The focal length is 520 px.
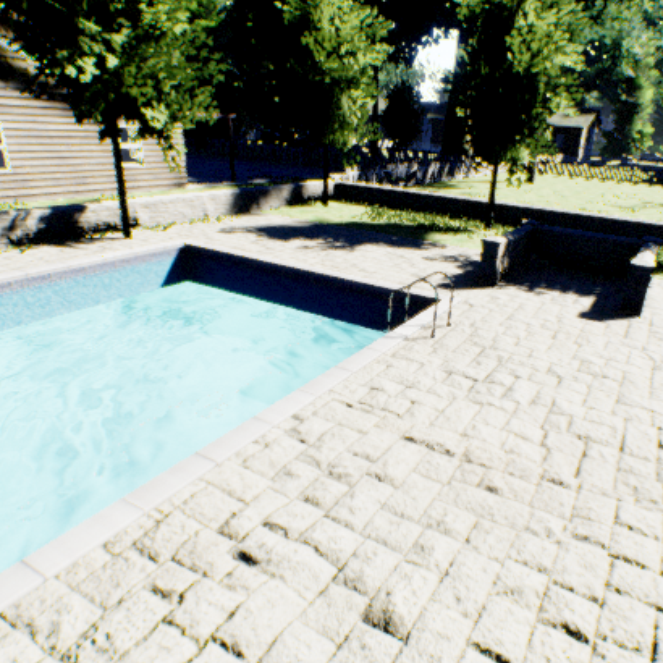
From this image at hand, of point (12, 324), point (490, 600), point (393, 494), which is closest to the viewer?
point (490, 600)

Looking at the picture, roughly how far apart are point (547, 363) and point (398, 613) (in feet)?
17.0

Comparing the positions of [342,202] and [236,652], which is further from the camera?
[342,202]

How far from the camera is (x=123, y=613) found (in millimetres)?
3854

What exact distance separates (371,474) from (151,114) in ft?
37.1

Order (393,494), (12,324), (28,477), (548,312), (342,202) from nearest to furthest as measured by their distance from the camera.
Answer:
(393,494) → (28,477) → (548,312) → (12,324) → (342,202)

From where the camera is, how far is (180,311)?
48.7 ft

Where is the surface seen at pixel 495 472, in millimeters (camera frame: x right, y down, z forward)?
(1734, 1481, 5214)

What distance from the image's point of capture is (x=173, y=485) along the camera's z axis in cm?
505

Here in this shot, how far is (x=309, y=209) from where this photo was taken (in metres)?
20.6

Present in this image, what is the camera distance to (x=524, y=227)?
13.1 meters

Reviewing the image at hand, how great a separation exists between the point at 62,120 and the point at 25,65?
185cm

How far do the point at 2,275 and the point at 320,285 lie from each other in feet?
20.5

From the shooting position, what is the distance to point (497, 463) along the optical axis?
5.37 meters

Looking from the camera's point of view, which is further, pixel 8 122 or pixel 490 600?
pixel 8 122

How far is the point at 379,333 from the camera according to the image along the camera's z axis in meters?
11.7

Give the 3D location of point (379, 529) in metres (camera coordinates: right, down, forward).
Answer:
(0.44, 1.74, 4.52)

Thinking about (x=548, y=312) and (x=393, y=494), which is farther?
(x=548, y=312)

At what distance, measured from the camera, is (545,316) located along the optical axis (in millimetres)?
9732

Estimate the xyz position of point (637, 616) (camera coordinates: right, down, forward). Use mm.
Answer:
(2305, 2146, 3586)

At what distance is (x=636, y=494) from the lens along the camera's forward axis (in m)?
4.86

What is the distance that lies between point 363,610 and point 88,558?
7.23 feet

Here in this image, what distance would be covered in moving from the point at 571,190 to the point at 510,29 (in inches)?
812
